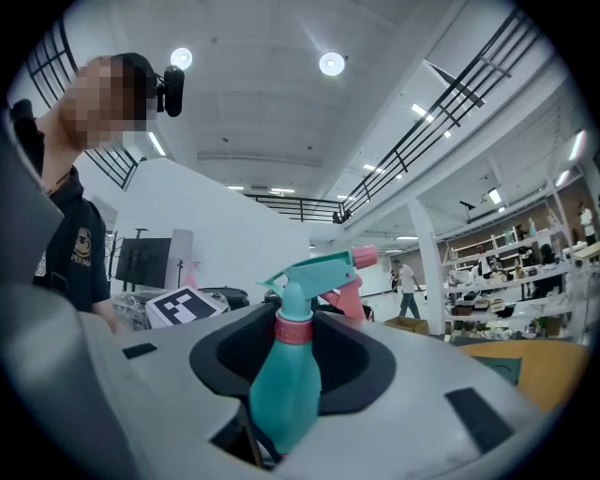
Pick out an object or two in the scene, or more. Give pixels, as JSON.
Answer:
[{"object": "pink collar", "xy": [293, 328]}, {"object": "pink nozzle", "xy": [364, 256]}]

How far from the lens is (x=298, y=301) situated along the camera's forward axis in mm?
95

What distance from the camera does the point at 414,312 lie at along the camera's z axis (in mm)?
2400

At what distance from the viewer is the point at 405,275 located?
2.68 metres
